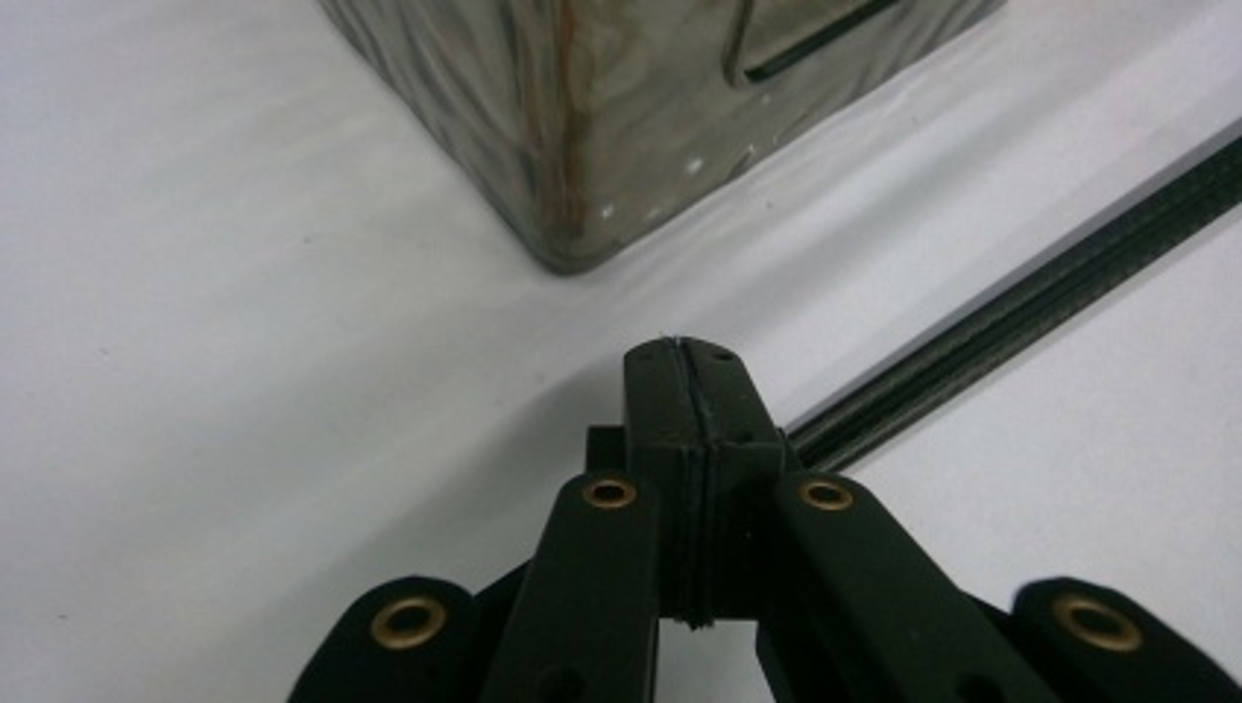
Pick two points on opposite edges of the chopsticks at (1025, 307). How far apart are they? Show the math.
Actual size ≈ 1.2 cm
Endpoints: (1012, 287), (1044, 336)
Apparent size = √((1044 - 1012)² + (336 - 287)²) = 59 px
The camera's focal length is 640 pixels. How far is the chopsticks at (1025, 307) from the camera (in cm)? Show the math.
Depth = focal length × actual size / apparent size = 640 × 1.2 / 59 = 13.0 cm
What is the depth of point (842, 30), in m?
0.12
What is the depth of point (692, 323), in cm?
12.6
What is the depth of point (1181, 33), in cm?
16.7
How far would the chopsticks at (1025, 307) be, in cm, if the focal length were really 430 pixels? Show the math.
Depth = focal length × actual size / apparent size = 430 × 1.2 / 59 = 8.7 cm
